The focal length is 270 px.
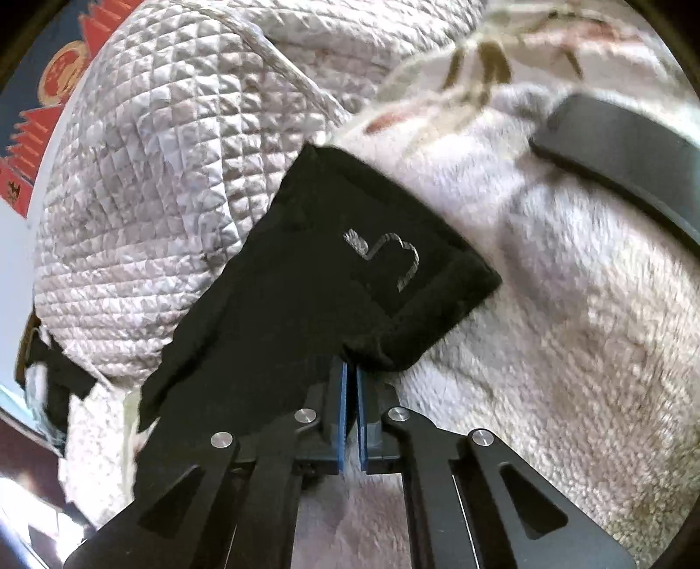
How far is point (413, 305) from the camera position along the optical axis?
119 millimetres

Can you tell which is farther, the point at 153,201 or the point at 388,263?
the point at 153,201

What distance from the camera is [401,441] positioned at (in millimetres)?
68

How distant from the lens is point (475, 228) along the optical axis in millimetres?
119

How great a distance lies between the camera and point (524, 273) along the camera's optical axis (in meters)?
0.094

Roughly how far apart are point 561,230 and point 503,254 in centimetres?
3.0

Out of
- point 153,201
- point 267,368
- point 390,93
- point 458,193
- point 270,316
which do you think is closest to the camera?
point 458,193

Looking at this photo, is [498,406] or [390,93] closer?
[498,406]

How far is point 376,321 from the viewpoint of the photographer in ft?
0.437

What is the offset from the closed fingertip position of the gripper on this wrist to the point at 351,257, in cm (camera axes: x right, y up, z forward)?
(0.1, 5.9, 4.0)

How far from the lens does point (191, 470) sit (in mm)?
50

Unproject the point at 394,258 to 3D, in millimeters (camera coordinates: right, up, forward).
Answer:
(25, 19, 143)

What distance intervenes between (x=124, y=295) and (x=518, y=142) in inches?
23.91

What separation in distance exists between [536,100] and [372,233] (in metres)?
0.155

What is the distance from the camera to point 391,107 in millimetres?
249

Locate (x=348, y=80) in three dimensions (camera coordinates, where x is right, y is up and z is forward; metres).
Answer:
(0.001, 0.320, 0.312)

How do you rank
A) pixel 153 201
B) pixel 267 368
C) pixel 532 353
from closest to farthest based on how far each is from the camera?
pixel 532 353 → pixel 267 368 → pixel 153 201

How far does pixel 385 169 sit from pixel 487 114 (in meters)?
0.094

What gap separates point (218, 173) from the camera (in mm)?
324

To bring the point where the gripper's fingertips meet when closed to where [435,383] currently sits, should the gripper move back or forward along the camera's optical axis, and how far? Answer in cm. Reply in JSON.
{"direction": "back", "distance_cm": 2.1}

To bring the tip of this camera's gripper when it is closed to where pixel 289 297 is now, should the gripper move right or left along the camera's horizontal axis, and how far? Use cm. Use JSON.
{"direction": "left", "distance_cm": 4.4}

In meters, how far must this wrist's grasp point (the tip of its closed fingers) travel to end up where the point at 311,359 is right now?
0.030

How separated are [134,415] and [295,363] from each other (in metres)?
0.559

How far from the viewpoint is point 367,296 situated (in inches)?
5.76

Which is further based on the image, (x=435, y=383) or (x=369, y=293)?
(x=369, y=293)

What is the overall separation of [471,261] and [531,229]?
0.032 metres

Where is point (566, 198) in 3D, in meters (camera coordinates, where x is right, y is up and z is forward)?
(0.098, 0.043, 0.086)
